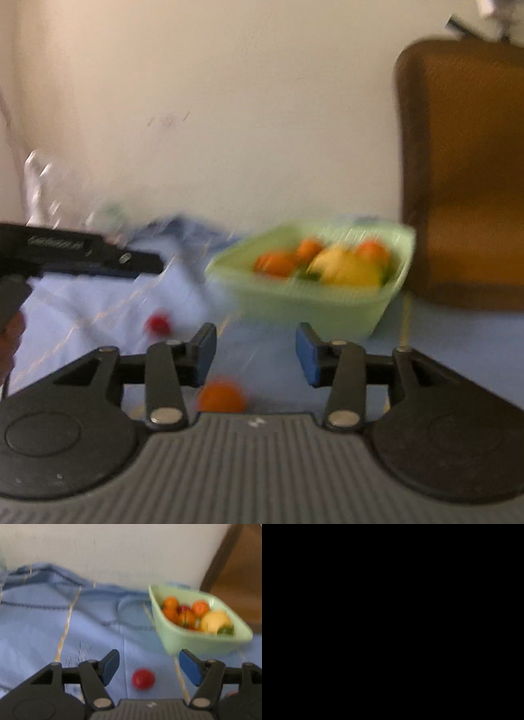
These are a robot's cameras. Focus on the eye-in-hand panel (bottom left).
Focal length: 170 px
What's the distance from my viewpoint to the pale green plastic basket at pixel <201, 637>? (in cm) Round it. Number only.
21
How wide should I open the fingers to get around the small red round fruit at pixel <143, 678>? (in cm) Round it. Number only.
3
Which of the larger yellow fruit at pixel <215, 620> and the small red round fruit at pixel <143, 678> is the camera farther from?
larger yellow fruit
